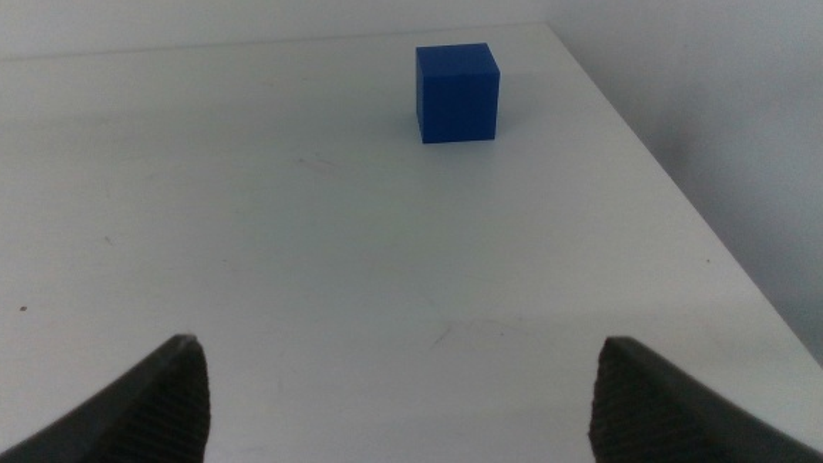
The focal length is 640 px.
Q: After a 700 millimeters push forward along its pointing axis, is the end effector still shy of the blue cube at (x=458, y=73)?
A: No
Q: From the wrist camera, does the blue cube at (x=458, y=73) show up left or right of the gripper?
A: I'm going with right.
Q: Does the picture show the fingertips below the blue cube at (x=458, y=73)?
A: Yes.
